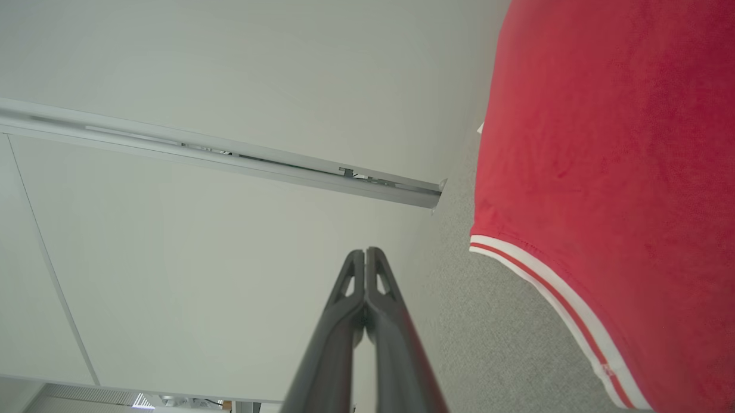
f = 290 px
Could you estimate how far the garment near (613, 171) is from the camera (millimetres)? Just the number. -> 125
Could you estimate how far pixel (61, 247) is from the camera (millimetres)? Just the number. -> 786
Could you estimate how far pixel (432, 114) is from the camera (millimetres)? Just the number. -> 669
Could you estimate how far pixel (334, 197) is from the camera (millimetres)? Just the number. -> 745
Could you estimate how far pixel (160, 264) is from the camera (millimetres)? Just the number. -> 820
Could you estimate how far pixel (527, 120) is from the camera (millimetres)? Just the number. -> 167
